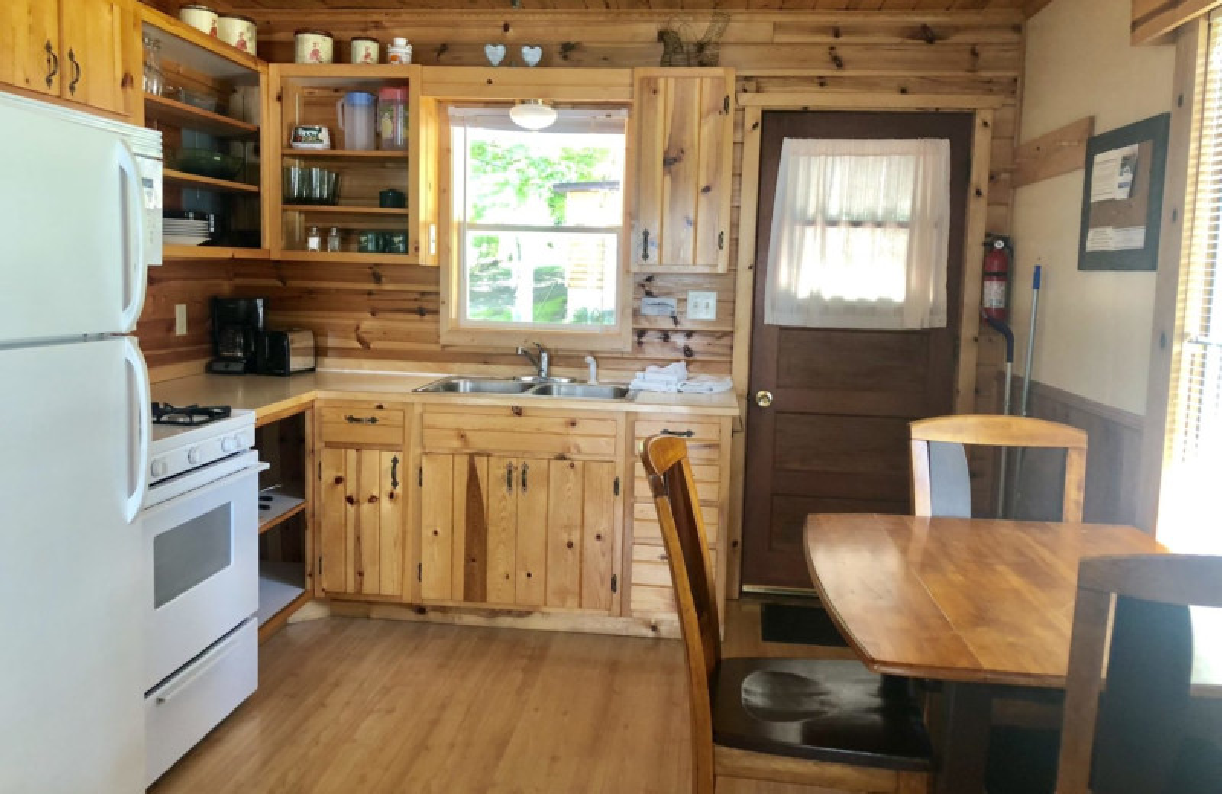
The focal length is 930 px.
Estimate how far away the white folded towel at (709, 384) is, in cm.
369.3
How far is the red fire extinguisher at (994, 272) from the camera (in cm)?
367.2
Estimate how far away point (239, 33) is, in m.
3.584
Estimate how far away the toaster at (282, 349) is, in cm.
382.8
